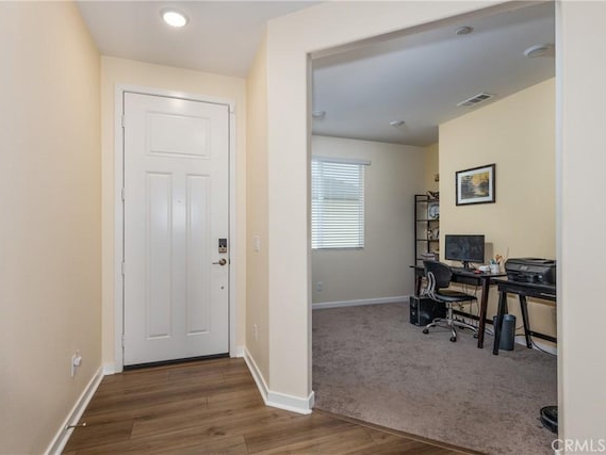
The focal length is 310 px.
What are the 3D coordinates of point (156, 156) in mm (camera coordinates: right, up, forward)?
(-1292, 628, 2690)

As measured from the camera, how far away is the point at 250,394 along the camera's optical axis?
2229 millimetres

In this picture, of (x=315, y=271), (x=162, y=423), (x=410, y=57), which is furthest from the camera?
(x=315, y=271)

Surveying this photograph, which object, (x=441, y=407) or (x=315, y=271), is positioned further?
(x=315, y=271)

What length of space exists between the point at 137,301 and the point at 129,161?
3.94 feet

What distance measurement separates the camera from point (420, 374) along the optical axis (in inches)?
101

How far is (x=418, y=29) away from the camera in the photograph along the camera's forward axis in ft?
5.92

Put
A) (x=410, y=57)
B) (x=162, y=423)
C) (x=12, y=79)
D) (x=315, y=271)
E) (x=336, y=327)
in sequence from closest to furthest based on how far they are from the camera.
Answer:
(x=12, y=79)
(x=162, y=423)
(x=410, y=57)
(x=336, y=327)
(x=315, y=271)

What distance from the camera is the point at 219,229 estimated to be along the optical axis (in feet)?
9.39

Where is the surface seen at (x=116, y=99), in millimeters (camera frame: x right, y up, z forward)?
(-1575, 1080, 2585)

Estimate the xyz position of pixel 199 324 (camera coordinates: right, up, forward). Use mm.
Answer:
(-945, -887, 2797)

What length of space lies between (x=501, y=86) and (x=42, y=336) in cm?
422

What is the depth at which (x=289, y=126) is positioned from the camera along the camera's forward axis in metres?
2.07

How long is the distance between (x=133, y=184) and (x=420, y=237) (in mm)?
4457

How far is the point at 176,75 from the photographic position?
109 inches

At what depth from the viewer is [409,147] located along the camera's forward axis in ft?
17.4

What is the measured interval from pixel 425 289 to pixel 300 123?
10.1 ft

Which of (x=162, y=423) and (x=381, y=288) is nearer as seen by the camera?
(x=162, y=423)

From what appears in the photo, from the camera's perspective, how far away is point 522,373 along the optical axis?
8.52 ft

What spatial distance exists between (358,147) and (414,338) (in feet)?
9.88

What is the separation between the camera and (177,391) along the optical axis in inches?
89.8

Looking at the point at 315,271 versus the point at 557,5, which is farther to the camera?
the point at 315,271

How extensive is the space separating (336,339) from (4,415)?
2.77 meters
